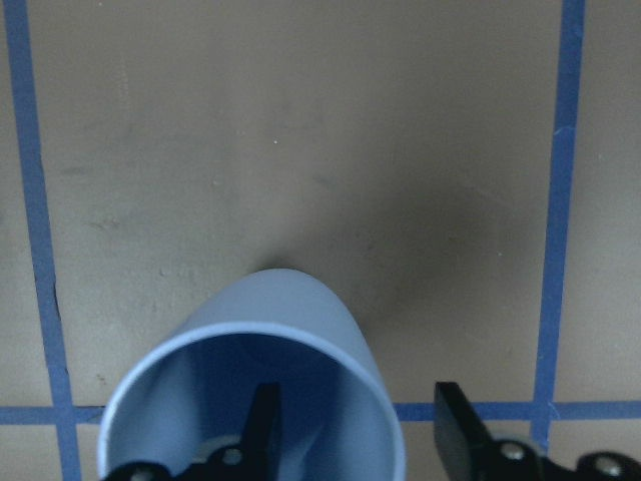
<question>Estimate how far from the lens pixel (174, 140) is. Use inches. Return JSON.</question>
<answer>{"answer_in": 8.0}</answer>
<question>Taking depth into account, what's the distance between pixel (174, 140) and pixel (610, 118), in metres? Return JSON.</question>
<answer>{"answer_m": 0.191}</answer>
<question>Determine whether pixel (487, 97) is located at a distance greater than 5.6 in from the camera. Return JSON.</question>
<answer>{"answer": true}</answer>
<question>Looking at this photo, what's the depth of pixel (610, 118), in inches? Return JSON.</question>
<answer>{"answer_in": 8.0}</answer>
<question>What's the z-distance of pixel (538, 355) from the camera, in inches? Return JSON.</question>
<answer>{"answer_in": 8.8}</answer>
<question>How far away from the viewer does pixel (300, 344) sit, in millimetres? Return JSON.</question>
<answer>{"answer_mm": 220}</answer>
